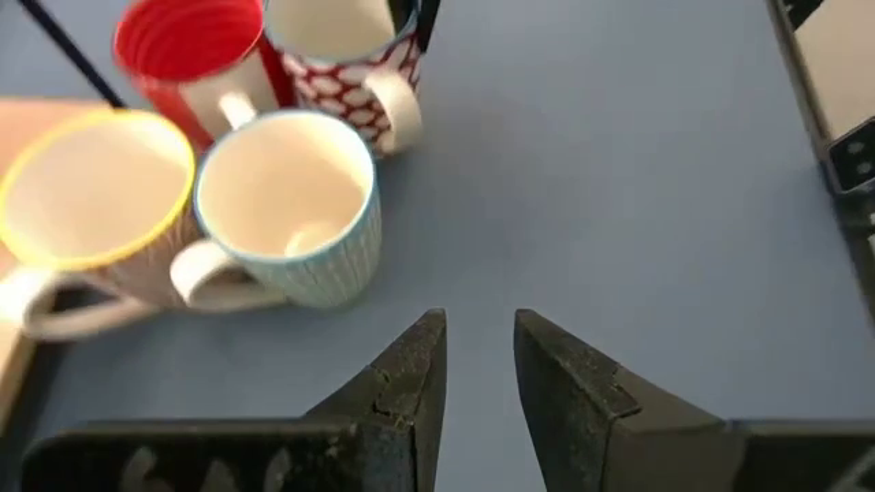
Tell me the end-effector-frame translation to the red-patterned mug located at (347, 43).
left 2.7 inches, up 3.3 inches and forward 8.0 inches
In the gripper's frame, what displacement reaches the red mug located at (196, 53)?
left 6.5 inches, up 3.1 inches and forward 8.0 inches
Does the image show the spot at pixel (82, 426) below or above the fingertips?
below
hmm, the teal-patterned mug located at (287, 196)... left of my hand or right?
left
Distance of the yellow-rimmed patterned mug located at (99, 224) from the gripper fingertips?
8.8 inches
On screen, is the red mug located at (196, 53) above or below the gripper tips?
above
